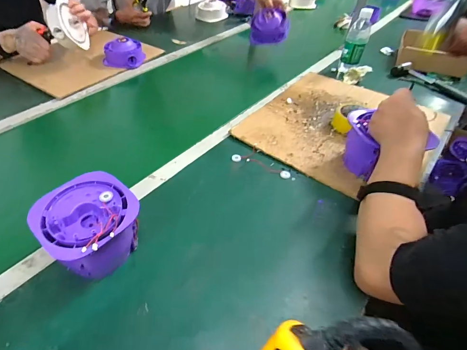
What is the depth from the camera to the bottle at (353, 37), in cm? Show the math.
Edges: (367, 7), (338, 76)
Physical size parallel to the image plane: about 25.1 cm
Apparent size = sqrt((367 - 338)^2 + (76 - 7)^2) = 75 px
Focal length: about 290 px
Depth = focal length * physical size / apparent size = 290 * 25.1 / 75 = 97.1 cm
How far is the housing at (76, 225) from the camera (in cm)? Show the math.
Edges: (52, 189), (125, 261)
Physical size parallel to the image plane: about 16.2 cm
Apparent size = sqrt((125 - 52)^2 + (261 - 189)^2) = 103 px
Depth = focal length * physical size / apparent size = 290 * 16.2 / 103 = 45.6 cm
